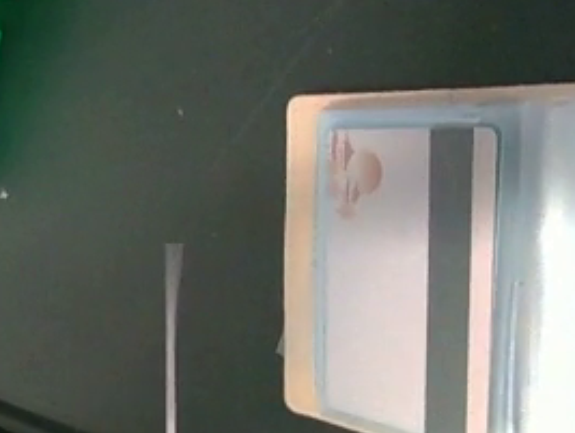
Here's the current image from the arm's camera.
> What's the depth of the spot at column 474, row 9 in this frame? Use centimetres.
23.6
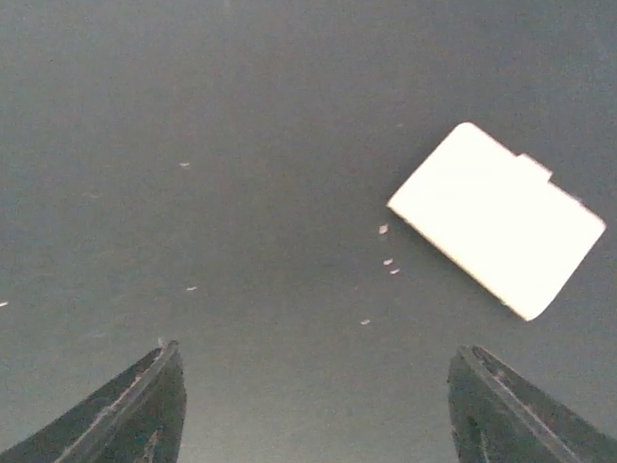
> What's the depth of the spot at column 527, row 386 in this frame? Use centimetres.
7.3
